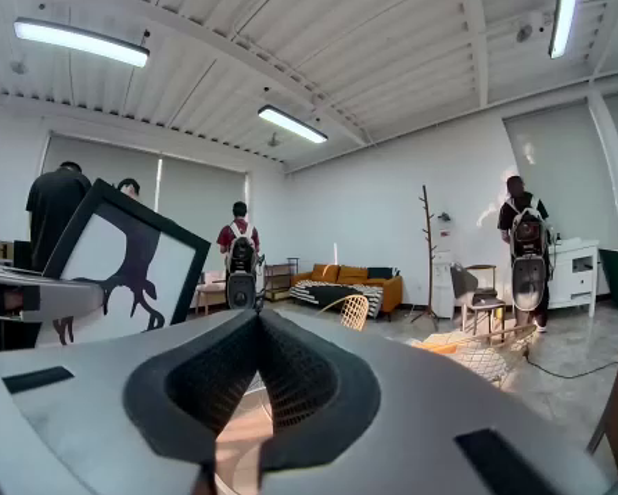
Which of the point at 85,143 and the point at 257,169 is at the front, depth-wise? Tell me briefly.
Going with the point at 85,143.

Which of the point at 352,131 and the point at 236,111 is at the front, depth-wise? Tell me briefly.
Going with the point at 236,111.

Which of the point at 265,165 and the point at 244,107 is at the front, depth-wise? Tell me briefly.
Going with the point at 244,107.

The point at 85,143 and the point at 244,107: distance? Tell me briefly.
Around 2.5 m.

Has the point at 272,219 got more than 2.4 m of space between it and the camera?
Yes.

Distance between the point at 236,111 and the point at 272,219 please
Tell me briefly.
Straight line: 2.4 m.

